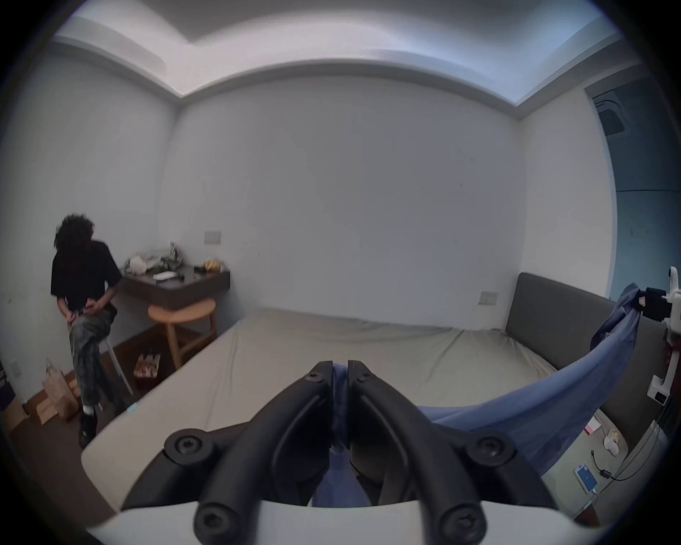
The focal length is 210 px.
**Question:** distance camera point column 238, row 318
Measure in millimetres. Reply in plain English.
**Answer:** Point column 238, row 318 appears at a camera distance of 1524 mm.

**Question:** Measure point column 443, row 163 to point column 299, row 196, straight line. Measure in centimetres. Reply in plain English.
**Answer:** The 3D distance between point column 443, row 163 and point column 299, row 196 comes to 102.8 cm.

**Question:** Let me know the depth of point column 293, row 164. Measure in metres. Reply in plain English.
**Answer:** Along the camera's viewing axis, point column 293, row 164 is 1.278 m out.

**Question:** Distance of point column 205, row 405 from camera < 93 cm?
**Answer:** Yes.

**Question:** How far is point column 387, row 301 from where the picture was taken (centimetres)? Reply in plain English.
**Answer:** Point column 387, row 301 is at a depth of 138.1 cm.

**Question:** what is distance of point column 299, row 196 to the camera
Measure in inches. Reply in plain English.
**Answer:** Point column 299, row 196 has a depth from the camera of 51.8 in.

